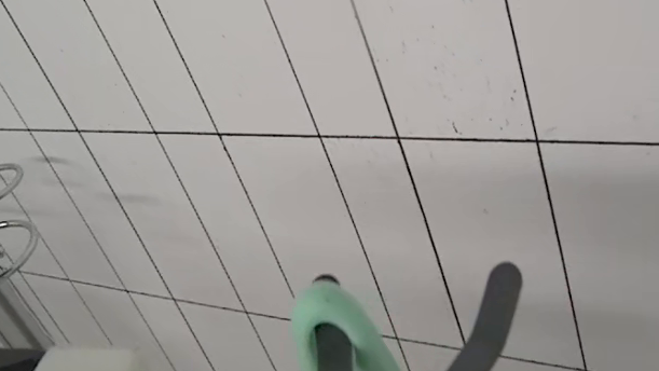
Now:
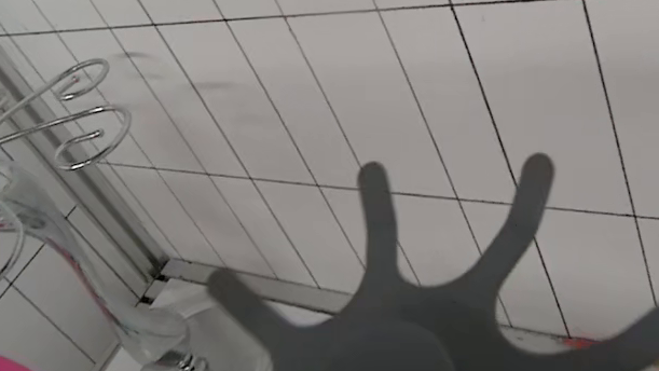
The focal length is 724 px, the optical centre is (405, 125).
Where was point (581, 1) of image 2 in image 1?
[536, 146]
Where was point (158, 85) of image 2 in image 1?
[78, 194]
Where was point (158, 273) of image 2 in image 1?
out of view
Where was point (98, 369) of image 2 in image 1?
out of view
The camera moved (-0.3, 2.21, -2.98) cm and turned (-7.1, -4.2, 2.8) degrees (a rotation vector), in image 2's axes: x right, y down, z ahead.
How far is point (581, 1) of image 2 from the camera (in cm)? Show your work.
Match in image 1: (536, 146)
Lens distortion: small, but non-square pixels can throw off triangulation
Depth ≈ 37.8 cm
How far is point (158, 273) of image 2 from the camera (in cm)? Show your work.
Match in image 1: out of view, so can't triangulate
Depth ≈ 87.3 cm
